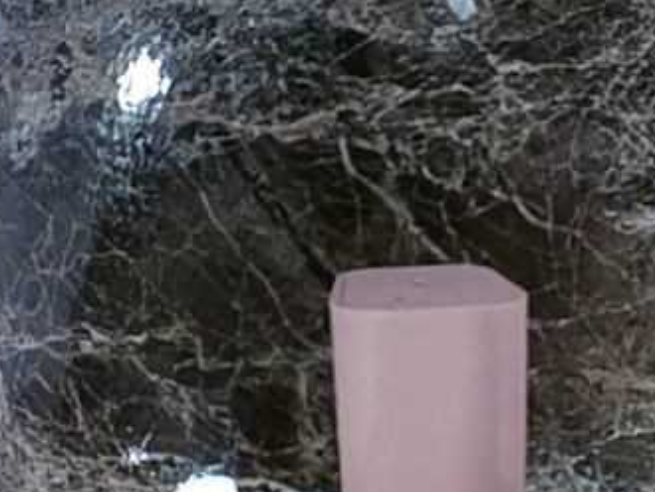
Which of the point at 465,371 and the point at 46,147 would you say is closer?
the point at 465,371

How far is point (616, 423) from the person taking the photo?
127mm

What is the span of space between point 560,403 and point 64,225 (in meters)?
0.104

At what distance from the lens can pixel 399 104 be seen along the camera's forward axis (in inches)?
4.88

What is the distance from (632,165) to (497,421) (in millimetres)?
64

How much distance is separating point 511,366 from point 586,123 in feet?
0.191

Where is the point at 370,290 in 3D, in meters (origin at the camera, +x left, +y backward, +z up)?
(-0.006, -0.101, -0.007)

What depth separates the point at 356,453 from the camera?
9.0 cm

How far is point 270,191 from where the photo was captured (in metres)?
0.127

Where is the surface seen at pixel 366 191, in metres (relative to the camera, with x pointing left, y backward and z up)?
(-0.007, -0.126, 0.010)

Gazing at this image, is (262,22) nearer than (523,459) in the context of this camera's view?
No

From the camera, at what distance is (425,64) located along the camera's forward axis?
123 mm

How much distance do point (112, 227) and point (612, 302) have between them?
9.9 centimetres

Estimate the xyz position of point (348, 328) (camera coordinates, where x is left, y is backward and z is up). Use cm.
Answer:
(-0.3, -8.9, -1.1)

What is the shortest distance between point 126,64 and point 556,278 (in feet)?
0.306

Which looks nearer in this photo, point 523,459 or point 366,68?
point 523,459

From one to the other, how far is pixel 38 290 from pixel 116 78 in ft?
0.149

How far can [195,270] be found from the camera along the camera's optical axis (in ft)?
0.424

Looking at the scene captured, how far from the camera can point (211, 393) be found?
0.131 m

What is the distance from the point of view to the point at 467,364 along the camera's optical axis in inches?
3.37

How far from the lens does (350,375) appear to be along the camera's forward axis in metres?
0.089
